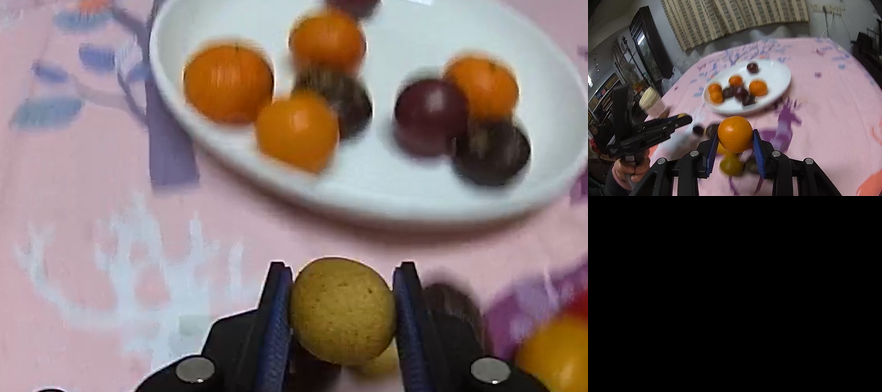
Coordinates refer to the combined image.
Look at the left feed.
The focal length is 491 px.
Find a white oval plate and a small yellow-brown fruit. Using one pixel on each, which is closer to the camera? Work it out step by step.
White oval plate: pixel (554, 81), depth ≈ 29.7 cm
Small yellow-brown fruit: pixel (342, 311), depth ≈ 10.6 cm
Comparison: 10.6 < 29.7
Closer: small yellow-brown fruit
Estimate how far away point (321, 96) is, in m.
0.231
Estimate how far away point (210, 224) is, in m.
0.203
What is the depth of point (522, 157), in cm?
21.9
